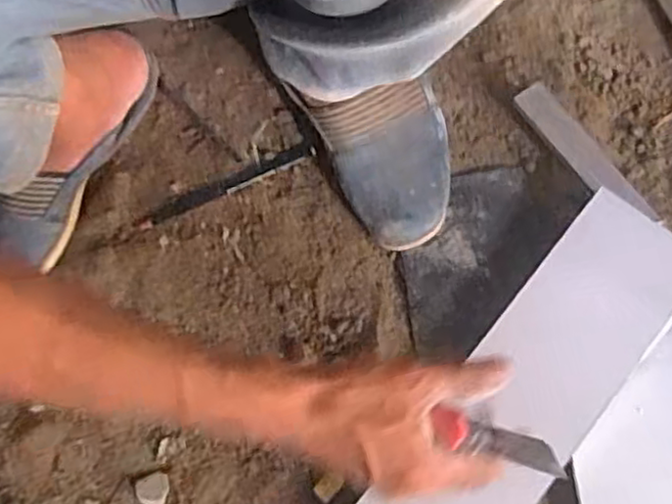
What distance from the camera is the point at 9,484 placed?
584 mm

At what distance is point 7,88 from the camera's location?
1.582 ft

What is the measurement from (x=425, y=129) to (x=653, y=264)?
209 mm

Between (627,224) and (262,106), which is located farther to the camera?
(262,106)

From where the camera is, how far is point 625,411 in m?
0.483

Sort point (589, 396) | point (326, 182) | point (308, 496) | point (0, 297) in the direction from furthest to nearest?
point (326, 182) > point (308, 496) > point (589, 396) > point (0, 297)

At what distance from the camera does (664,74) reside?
1.874 feet

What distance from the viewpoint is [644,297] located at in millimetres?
492

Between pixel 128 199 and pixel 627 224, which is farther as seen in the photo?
pixel 128 199

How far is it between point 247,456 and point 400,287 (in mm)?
178

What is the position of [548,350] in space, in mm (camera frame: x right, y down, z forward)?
(163, 75, 505)

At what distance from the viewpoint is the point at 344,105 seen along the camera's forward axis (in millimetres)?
551

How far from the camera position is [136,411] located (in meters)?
0.341

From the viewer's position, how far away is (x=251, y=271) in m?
0.591

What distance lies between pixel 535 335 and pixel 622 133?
0.653 feet

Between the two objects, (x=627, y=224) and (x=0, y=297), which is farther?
(x=627, y=224)

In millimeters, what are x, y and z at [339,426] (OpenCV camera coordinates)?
(4, 87, 349)

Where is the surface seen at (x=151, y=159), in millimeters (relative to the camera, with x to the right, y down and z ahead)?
(-156, -82, 625)

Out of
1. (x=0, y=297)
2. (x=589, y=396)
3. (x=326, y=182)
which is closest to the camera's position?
(x=0, y=297)

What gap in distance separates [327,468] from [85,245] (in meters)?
0.271

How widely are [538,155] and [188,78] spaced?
0.322 metres

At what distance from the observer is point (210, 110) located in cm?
63.2

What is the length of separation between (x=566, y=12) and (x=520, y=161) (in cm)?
15.6
